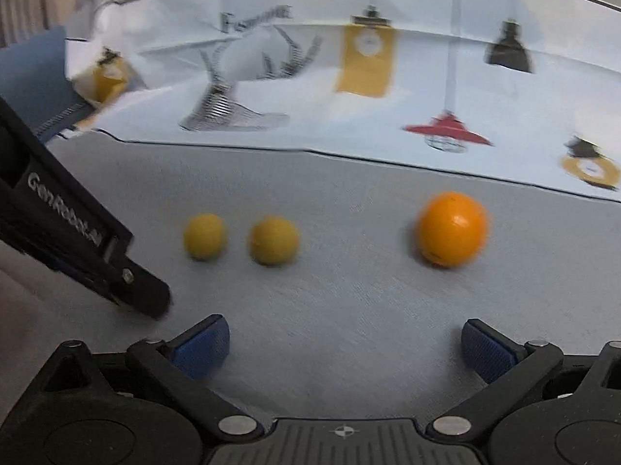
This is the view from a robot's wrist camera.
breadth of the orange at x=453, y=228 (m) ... 0.036
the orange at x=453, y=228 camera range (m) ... 0.176
